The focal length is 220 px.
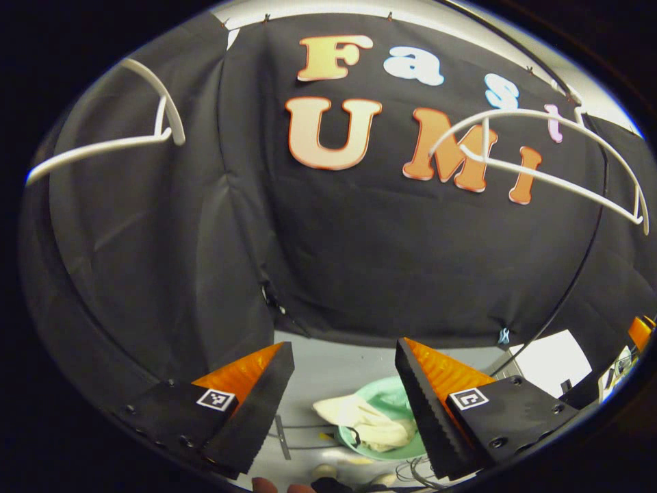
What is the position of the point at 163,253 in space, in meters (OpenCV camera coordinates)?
(-0.509, 0.020, 0.530)

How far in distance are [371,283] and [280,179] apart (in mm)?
656

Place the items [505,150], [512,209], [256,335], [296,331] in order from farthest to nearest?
[296,331] > [256,335] > [512,209] > [505,150]

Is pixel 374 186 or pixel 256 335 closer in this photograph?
pixel 374 186

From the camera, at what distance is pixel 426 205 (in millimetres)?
761

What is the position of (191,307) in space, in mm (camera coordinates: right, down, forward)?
(-495, 242, 647)

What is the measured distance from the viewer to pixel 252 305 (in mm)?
990

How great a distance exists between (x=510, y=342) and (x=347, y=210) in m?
1.571

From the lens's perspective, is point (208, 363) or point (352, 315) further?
point (352, 315)

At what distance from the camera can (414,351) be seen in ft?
0.380

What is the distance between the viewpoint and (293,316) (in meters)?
1.221

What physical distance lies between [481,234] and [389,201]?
17.75 inches

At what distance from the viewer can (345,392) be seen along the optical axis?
36.01 inches

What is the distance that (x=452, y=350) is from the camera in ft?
3.681

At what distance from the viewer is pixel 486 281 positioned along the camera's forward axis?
2.843 feet

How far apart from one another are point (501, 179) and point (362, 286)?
0.845 metres

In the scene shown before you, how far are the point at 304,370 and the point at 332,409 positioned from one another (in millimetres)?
634

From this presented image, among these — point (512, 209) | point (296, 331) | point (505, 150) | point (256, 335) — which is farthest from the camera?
point (296, 331)

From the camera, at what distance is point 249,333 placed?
3.192 feet

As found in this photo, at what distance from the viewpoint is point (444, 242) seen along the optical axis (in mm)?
817

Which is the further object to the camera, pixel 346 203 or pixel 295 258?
pixel 295 258

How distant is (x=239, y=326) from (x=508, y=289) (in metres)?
1.412

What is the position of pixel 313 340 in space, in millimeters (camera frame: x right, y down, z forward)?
(-105, 671, 1259)
